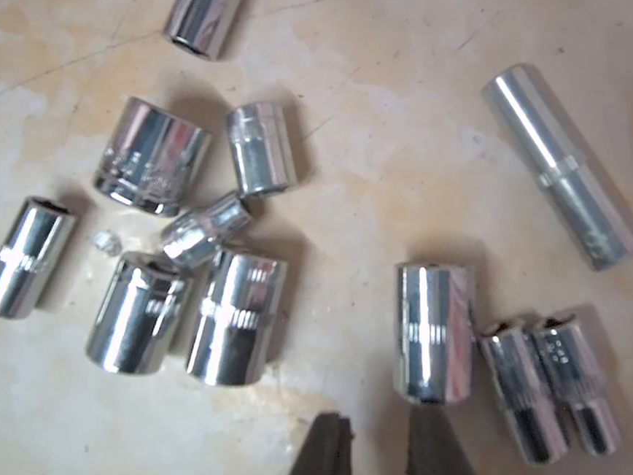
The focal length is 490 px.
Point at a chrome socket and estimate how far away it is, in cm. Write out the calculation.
Pixel: (599, 222)
Endpoints: (537, 182), (582, 152)
Size in pixels = √((582 − 537)² + (182 − 152)²) = 54 px
Real size ≈ 1.3 cm
Depth = focal length × real size / size in pixels = 490 × 1.3 / 54 = 11.8 cm
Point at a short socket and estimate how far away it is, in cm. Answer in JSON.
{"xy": [41, 230], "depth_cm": 11.5}
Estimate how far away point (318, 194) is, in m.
0.12
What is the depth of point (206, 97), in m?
0.13
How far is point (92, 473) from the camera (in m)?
0.12
